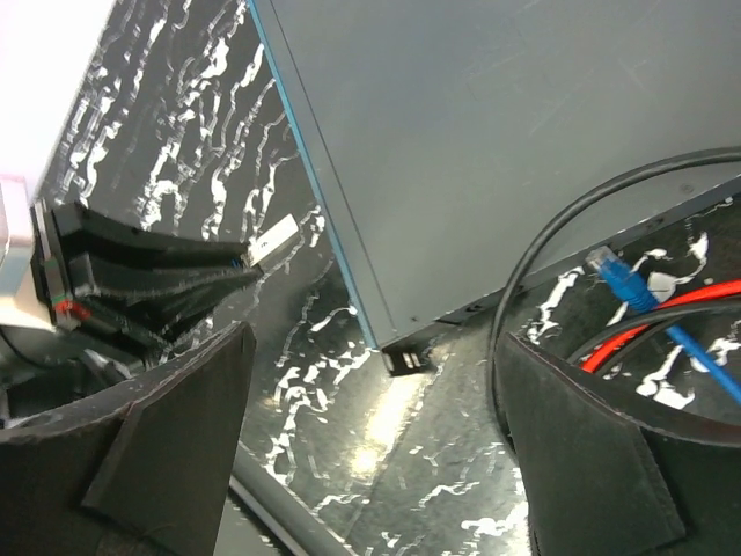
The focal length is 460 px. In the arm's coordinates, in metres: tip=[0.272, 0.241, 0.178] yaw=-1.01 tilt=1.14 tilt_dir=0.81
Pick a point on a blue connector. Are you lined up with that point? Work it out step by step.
Blue connector: pixel (626, 283)
Spot straight below the gripper: (493, 358)
Offset right in the picture ≈ 0.080 m
Offset up in the picture ≈ 0.035 m
Picture right, in the arm's axes = (cos(yaw), sin(yaw)) = (cos(-1.01), sin(-1.01)) = (0.532, -0.847)
Picture up, in the arm's axes = (-sin(yaw), cos(yaw)) = (0.847, 0.532)
Move = offset right × picture right + offset up × picture up = 0.080 × (0.532, -0.847) + 0.035 × (0.847, 0.532) = (0.072, -0.049) m
Goal = tip + move = (0.272, 0.241) + (0.072, -0.049) = (0.344, 0.192) m
Length of the move = √(0.072² + (-0.049)²) = 0.087 m
Lined up (within 0.02 m)? 0.087 ≥ 0.02, so no
